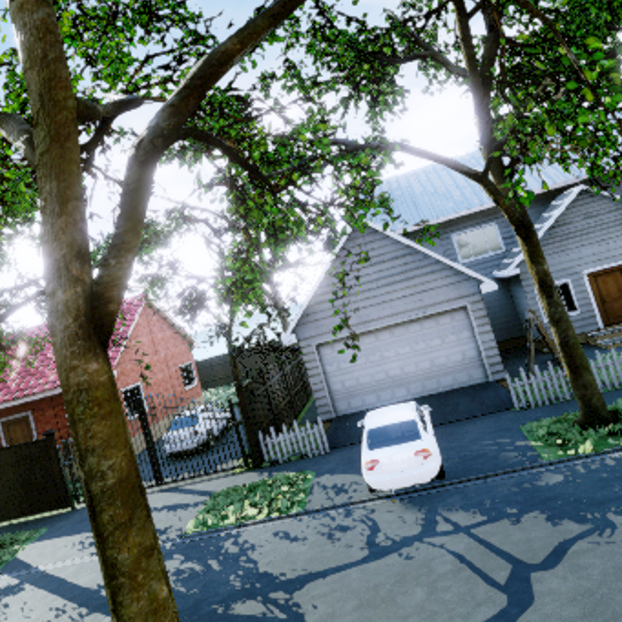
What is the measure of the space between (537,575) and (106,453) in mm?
6873

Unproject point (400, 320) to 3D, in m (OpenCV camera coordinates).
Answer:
(2.79, 0.19, 19.20)

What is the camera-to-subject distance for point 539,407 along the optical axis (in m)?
16.9

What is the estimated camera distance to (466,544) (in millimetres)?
10398

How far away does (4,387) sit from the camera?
2569 centimetres

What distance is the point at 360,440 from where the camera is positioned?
59.5ft

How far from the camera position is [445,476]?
1378 centimetres

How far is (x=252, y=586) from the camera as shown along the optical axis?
10818mm

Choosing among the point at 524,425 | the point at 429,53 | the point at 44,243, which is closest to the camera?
the point at 44,243

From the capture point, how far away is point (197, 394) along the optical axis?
1332 inches

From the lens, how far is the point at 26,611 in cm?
1223

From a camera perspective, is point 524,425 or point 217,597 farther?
point 524,425

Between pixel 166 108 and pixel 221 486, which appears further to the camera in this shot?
pixel 221 486

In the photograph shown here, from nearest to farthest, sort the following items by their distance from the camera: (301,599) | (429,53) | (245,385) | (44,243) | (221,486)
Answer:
1. (44,243)
2. (301,599)
3. (429,53)
4. (221,486)
5. (245,385)

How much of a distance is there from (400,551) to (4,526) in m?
14.9

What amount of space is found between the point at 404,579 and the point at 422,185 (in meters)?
22.8

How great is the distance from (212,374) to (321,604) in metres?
33.5

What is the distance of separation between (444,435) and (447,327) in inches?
152

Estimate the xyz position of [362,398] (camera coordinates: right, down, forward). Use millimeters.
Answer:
(1575, 2759, 19667)

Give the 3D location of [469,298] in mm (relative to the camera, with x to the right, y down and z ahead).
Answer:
(4902, -507, 18884)

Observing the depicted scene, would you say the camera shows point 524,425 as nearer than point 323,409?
Yes

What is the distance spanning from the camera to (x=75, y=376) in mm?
4735

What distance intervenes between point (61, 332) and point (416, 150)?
396 inches
